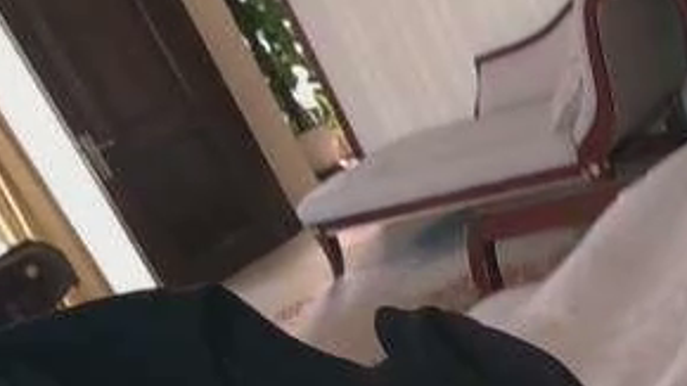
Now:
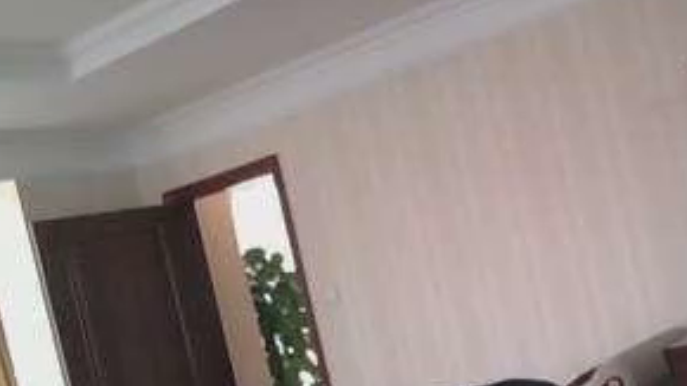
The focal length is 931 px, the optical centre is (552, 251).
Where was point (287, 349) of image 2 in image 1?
[273, 45]
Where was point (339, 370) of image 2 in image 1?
[326, 51]
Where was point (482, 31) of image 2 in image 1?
out of view
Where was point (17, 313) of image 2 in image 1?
out of view
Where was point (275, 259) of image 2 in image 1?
out of view
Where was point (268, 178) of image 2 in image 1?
out of view
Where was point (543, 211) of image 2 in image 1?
out of view
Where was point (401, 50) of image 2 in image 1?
out of view
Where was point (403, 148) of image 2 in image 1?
out of view
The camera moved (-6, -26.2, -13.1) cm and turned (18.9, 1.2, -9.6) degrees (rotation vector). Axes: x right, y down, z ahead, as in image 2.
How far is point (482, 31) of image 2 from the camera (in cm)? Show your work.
In image 1: out of view, so can't triangulate
Depth by eye ≈ 398.2 cm
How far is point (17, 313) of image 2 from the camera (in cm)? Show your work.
In image 1: out of view, so can't triangulate
Depth by eye ≈ 467.6 cm
